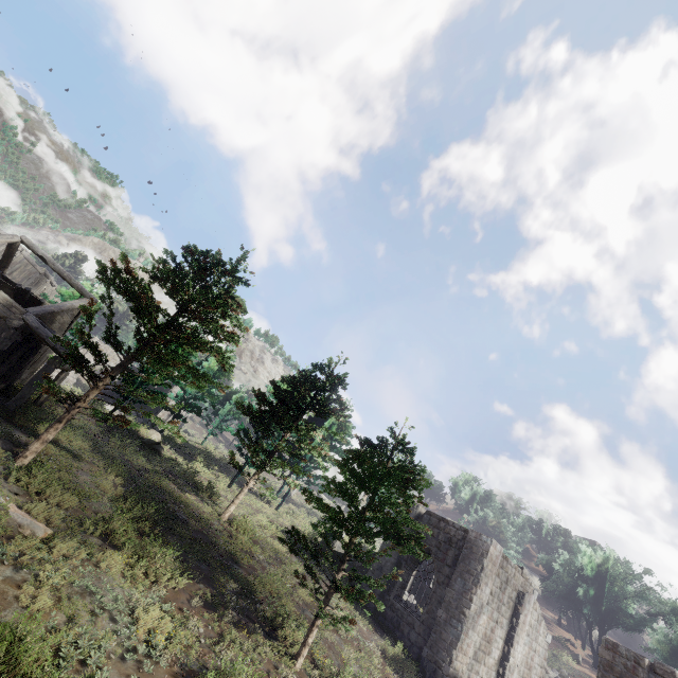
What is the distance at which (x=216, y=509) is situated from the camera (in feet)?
63.3

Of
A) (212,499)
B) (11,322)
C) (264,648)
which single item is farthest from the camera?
(212,499)

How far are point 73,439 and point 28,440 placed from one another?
8.20 feet

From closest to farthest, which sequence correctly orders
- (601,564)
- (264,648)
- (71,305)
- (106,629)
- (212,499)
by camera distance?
1. (106,629)
2. (264,648)
3. (71,305)
4. (212,499)
5. (601,564)

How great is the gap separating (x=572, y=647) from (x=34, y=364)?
217 feet

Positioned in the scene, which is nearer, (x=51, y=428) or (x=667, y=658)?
(x=51, y=428)

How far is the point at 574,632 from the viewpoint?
180 feet

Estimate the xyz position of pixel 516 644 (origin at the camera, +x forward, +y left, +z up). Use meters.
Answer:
(18.00, -9.42, -16.23)

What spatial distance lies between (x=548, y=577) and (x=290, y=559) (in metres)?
64.4

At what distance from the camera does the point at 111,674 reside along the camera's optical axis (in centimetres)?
645

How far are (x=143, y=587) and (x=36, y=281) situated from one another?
31.8 m

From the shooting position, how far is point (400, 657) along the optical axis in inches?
568

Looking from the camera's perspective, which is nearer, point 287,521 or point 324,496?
point 287,521

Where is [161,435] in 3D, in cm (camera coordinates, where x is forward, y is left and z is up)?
(3041, 1592, -869)

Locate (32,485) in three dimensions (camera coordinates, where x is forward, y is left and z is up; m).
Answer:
(9.80, 8.87, -4.24)

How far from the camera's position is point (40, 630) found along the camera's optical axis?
19.6 ft

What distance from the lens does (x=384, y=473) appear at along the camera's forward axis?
36.9 ft

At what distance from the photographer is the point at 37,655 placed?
5879 millimetres

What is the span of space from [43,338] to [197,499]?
1134 cm

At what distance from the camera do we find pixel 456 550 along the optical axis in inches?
714

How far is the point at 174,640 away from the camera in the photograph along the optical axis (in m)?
8.05

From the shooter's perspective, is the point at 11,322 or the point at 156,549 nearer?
the point at 156,549

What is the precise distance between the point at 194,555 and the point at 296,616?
4.43 meters
